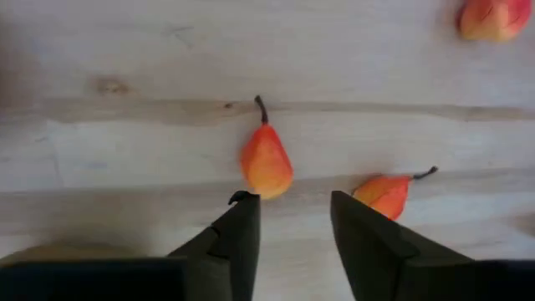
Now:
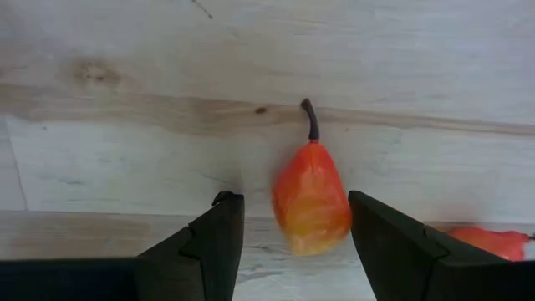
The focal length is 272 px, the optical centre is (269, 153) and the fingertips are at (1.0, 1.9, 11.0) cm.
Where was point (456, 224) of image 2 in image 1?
[370, 175]
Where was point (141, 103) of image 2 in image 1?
[145, 106]
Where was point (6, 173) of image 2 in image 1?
[47, 162]
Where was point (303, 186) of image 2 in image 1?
[259, 151]
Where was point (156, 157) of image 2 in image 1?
[158, 144]
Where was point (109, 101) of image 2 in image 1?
[123, 106]
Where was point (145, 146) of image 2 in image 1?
[149, 136]
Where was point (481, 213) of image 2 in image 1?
[386, 166]
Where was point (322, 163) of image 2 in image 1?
[271, 138]
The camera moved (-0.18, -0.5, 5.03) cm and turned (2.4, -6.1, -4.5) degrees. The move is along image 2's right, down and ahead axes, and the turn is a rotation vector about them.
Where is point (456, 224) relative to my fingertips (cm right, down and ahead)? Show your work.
Match in image 1: (370, 175)
Lens distortion: small
With the camera's turn undone = (370, 175) rotated by (-2.4, 6.1, 4.5) degrees = (402, 197)
Parallax in x = 402 − 456 = -54 px
Pixels from centre = 402 − 269 = 133 px
Depth = (focal length × move right − pixels from centre × move ahead) ÷ parallax = (272 × (-0.18) − 133 × 5.03) ÷ (-54) = (-48.96 − 668.99) ÷ (-54) = -717.95 ÷ (-54) = 13.3 cm
Right of the camera ≈ 9.3 cm
Down from the camera ≈ 3.5 cm
Offset = (right, down, depth) − fingertips = (9.3, 3.5, 13.3) − (1.0, 1.9, 11.0) = (8.3, 1.6, 2.3) cm
Between the fingers? no
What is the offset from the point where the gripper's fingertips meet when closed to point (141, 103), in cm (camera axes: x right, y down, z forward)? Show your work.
Match in image 1: (145, 106)
Lens distortion: small
With the camera's turn undone = (145, 106) rotated by (-2.4, 6.1, 4.5) degrees = (183, 111)
Parallax in x = 183 − 141 = 42 px
Pixels from centre = 183 − 269 = -86 px
Depth = (focal length × move right − pixels from centre × move ahead) ÷ parallax = (272 × (-0.18) − (-86) × 5.03) ÷ 42 = (-48.96 − (-432.58)) ÷ 42 = 383.62 ÷ 42 = 9.1 cm
Right of the camera = (x − centre x) × depth ÷ focal length = (141 − 269) × 9.1 ÷ 272 = -4.3 cm
Down from the camera = (y − centre y) × depth ÷ focal length = (103 − 153) × 9.1 ÷ 272 = -1.7 cm
Offset = (right, down, depth) − fingertips = (-4.3, -1.7, 9.1) − (1.0, 1.9, 11.0) = (-5.3, -3.6, -1.9) cm
Between the fingers? no
